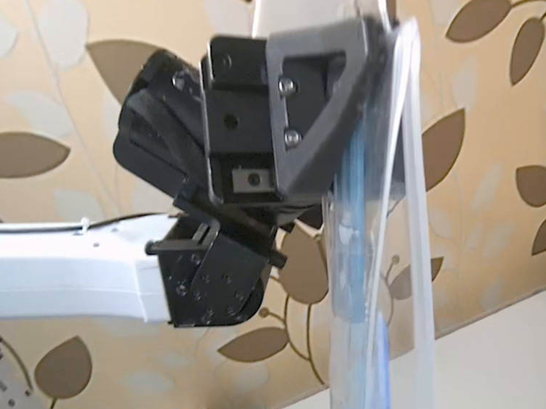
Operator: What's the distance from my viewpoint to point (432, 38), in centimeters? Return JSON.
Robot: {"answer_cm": 73.0}
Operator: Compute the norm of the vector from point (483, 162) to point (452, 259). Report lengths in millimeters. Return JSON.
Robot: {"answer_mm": 170}
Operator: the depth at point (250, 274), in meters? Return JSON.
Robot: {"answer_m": 0.331}
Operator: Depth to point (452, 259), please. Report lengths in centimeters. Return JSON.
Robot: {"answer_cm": 83.3}
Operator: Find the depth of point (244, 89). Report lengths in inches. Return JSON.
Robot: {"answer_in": 9.2}
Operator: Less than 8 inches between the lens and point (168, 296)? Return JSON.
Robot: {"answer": false}
